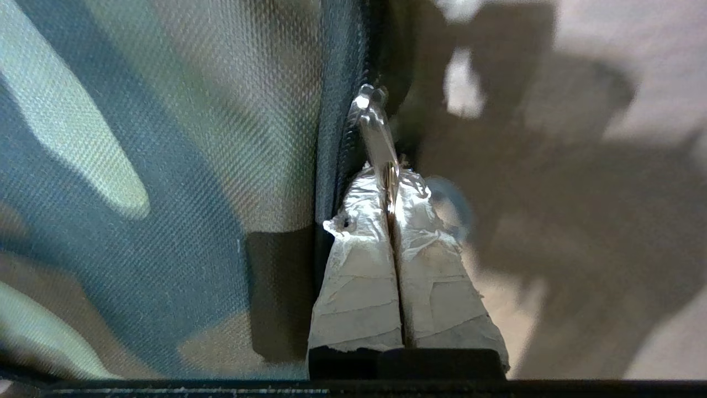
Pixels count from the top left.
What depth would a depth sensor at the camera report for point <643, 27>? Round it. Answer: ~0.22 meters
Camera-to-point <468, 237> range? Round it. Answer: ~0.29 meters
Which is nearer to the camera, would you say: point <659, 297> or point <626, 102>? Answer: point <626, 102>
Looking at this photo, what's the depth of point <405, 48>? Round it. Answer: ~0.24 meters
